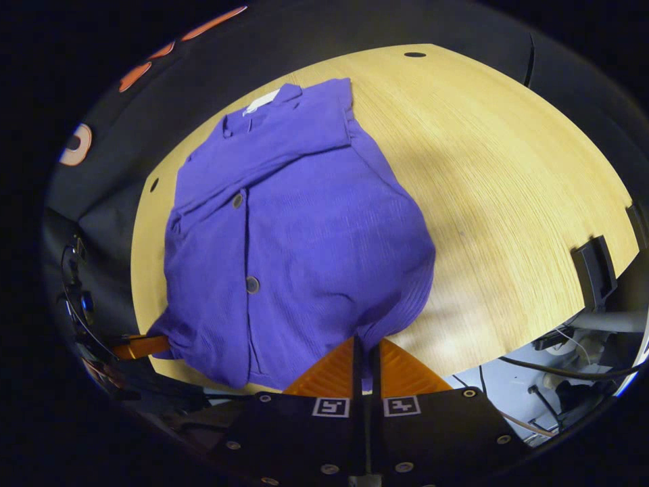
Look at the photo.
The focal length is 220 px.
Question: Where along the depth axis is point (377, 107), counting from the camera, in inches?
Answer: 10

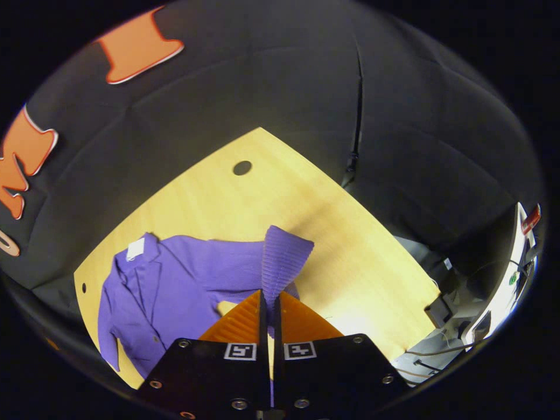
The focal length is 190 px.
Question: Where along the depth axis is point (378, 244), counting from the camera, in inches?
Answer: 12

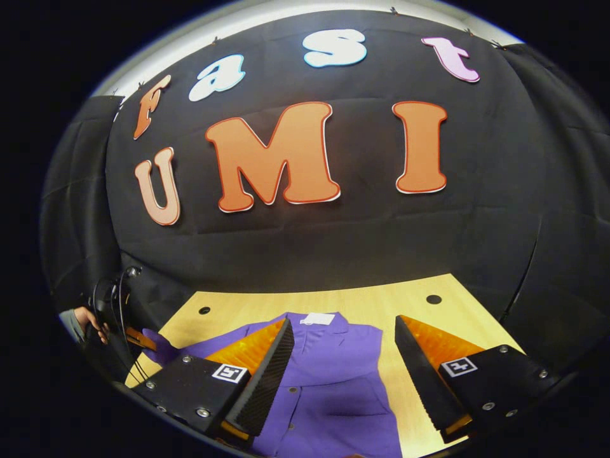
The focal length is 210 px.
Question: Where along the depth axis is point (319, 178), counting from the camera, in inches?
Answer: 20

